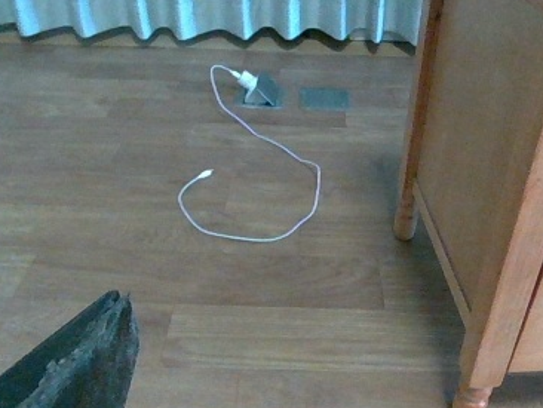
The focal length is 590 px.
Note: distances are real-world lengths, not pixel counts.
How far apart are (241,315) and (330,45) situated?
4.021 feet

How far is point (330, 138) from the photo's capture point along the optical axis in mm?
1329

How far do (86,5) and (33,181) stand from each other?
0.79 m

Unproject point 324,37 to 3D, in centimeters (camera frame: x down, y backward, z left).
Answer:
(-53.0, -187.4, -16.9)

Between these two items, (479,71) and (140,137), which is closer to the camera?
(479,71)

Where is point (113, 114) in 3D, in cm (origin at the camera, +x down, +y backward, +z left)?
(-21.4, -144.3, 37.6)

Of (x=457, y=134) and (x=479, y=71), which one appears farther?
(x=457, y=134)

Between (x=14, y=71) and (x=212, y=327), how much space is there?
3.867 feet

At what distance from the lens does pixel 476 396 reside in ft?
2.14

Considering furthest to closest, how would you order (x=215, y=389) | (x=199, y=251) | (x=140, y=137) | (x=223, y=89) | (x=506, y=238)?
(x=223, y=89)
(x=140, y=137)
(x=199, y=251)
(x=215, y=389)
(x=506, y=238)

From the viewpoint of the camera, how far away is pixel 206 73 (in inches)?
65.85

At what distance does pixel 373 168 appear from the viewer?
121.7 centimetres

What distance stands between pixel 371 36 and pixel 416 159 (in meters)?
1.03

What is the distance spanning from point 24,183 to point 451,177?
0.85m

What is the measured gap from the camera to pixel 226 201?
1.12 m

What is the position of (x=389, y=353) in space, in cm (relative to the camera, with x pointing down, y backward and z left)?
(20.4, -80.0, -16.1)

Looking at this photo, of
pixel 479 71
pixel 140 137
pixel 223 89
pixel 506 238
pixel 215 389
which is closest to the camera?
pixel 506 238

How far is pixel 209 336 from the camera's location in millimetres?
839

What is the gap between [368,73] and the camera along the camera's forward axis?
1677mm

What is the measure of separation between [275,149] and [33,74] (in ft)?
2.62

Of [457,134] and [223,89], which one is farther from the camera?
[223,89]

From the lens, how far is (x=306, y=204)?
110.8cm

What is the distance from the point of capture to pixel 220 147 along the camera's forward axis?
1.30m
